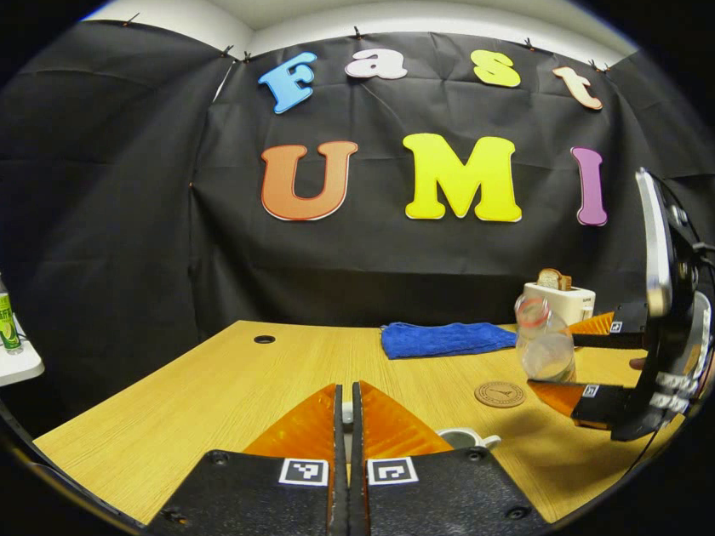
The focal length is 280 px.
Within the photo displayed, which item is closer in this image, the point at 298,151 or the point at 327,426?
the point at 327,426

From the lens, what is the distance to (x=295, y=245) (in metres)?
0.729

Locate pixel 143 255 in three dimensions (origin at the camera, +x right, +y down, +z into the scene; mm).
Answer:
(-590, -42, 570)

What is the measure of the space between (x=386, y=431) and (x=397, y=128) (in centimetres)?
82.3

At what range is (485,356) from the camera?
0.500 metres

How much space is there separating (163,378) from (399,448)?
0.445 meters

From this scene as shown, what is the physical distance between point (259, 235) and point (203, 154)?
0.412 meters

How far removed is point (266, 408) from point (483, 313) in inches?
24.10

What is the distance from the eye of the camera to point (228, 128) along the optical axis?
750 mm

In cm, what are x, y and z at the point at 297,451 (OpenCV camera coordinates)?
(-2.2, 7.9, 7.8)

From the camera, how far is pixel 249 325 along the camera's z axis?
679 millimetres

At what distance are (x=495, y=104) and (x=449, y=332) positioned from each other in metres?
0.814

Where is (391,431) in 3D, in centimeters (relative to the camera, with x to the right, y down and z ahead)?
(1.5, 8.0, 9.5)

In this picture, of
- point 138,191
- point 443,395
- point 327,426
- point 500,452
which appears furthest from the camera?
point 138,191

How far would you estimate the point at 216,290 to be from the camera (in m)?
0.773

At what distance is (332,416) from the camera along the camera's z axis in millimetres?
111

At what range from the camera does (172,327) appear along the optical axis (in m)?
0.651

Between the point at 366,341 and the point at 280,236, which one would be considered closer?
the point at 366,341

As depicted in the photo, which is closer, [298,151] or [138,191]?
[138,191]

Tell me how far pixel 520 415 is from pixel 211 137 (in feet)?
3.793

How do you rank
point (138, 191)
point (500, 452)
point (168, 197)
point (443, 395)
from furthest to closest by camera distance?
point (168, 197)
point (138, 191)
point (443, 395)
point (500, 452)

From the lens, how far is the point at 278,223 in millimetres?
739

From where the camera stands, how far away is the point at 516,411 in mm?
286
